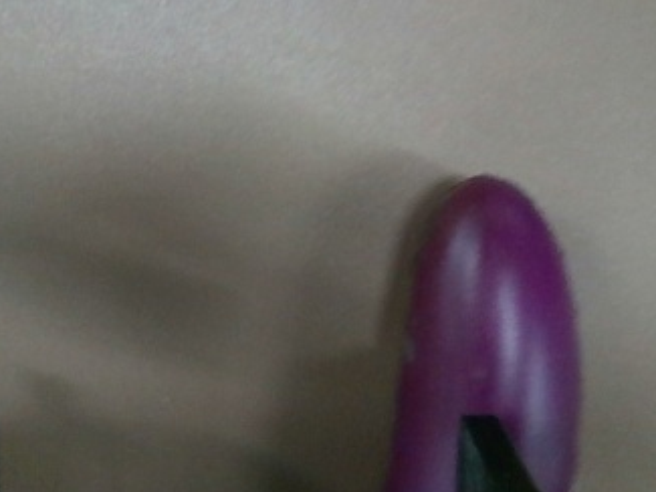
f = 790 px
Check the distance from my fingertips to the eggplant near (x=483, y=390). 54 mm
